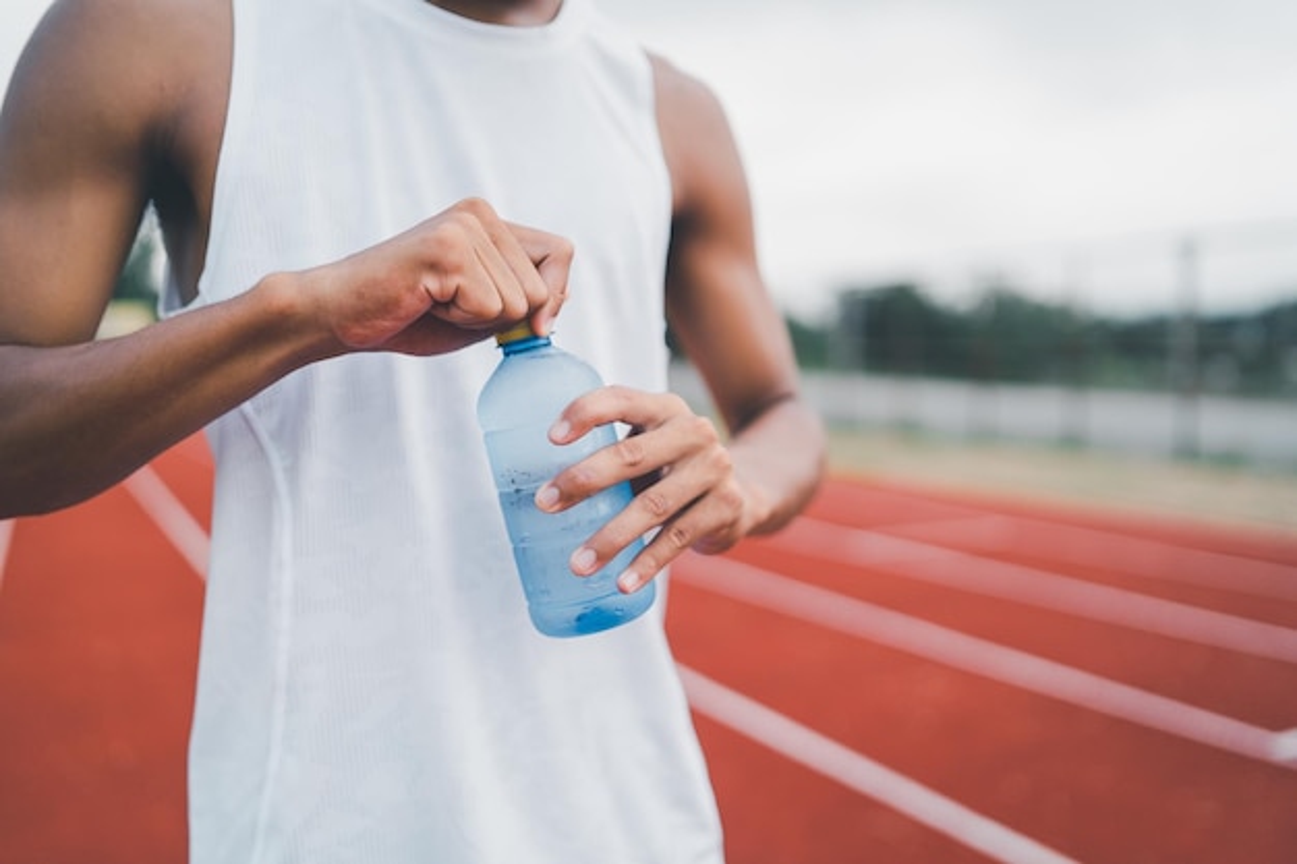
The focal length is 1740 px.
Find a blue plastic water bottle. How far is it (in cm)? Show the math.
Location: (535, 463)
Edges: (514, 330), (589, 632)
Size in pixels = sqrt((589 - 514)^2 + (632 - 330)^2) = 311 px
Physical size: about 16.5 cm
Depth = focal length * physical size / size in pixels = 1740 * 16.5 / 311 = 92.3 cm
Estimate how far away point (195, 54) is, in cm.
87.4
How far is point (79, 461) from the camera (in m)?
0.859
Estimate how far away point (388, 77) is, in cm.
92.5
